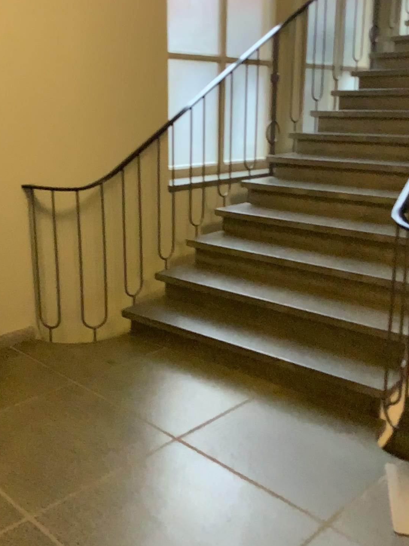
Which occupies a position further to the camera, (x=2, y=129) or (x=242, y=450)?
(x=2, y=129)

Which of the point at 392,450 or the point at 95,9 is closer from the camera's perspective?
the point at 392,450

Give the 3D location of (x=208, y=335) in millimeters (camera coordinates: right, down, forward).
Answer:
(24, 332, 3208)

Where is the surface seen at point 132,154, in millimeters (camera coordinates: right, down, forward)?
(-444, -735, 3649)

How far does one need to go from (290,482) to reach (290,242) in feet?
6.15

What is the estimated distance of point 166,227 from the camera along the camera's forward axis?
403 cm

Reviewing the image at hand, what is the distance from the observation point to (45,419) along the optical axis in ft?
8.63

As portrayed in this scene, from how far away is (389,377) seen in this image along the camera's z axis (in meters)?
2.75

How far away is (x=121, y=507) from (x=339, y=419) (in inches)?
42.7

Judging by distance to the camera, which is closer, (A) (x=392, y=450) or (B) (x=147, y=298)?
(A) (x=392, y=450)

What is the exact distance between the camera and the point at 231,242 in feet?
12.9

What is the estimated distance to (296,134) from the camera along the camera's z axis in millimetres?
4722

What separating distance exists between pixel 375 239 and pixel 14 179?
2133 mm

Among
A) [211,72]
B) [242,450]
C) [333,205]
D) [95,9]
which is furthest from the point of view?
[211,72]

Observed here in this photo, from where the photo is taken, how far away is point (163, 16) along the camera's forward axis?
3.77 metres

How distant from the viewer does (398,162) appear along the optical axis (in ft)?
13.8

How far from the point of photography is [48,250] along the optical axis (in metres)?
3.48

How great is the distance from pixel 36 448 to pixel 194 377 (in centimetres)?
93

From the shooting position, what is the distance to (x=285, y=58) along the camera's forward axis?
464cm

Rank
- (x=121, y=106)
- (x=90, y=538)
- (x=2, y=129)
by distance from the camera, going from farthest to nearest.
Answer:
(x=121, y=106), (x=2, y=129), (x=90, y=538)

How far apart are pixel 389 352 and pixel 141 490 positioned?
141 cm

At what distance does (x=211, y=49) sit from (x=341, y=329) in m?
2.46

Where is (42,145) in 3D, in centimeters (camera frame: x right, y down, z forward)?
(-92, -72, 333)
